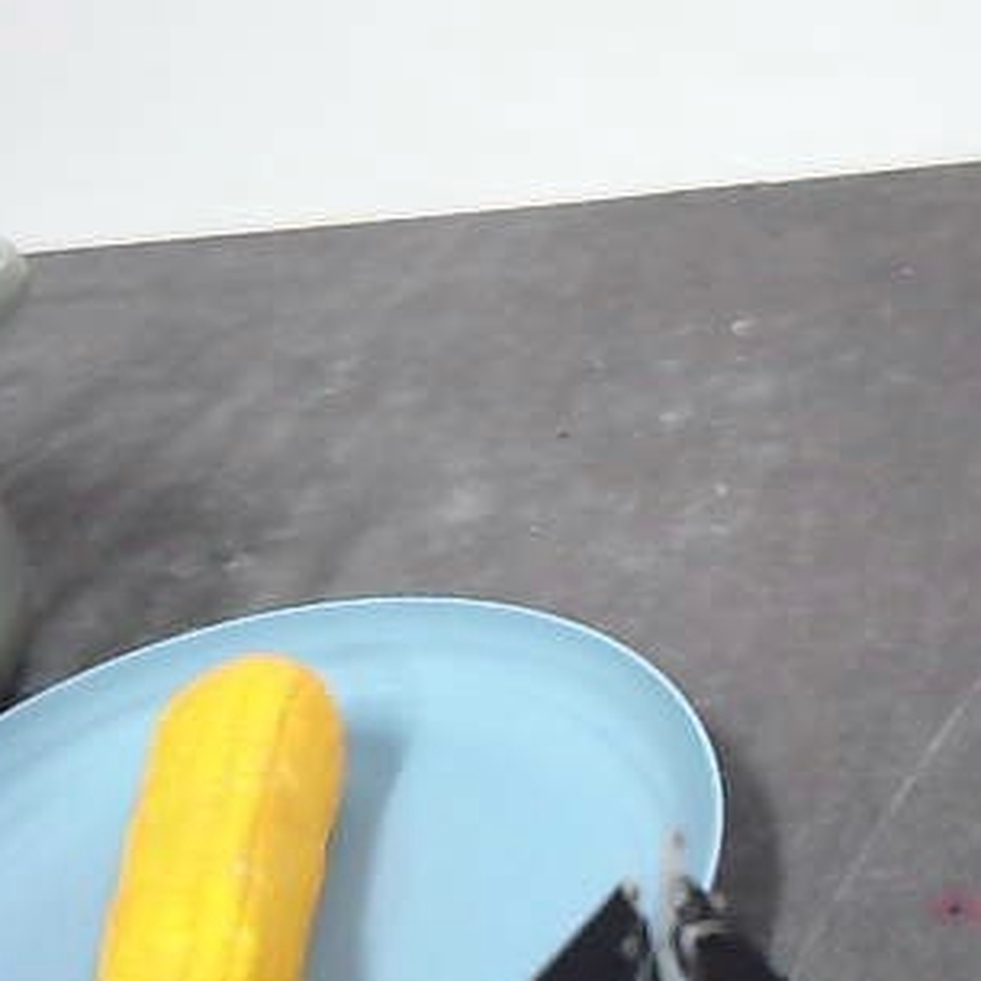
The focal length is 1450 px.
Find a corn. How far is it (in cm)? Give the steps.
Pixel: (217, 902)
Opposite edges: (114, 891), (310, 927)
Span in the image = √((310 - 114)² + (927 - 891)²) = 199 px
True span ≈ 3.8 cm
Depth = focal length × true span / span in the image = 1450 × 3.8 / 199 = 27.7 cm
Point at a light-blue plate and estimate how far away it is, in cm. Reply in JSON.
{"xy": [529, 763], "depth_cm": 35.2}
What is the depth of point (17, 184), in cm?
80.6
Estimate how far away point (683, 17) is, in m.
0.706
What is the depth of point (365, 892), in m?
0.322
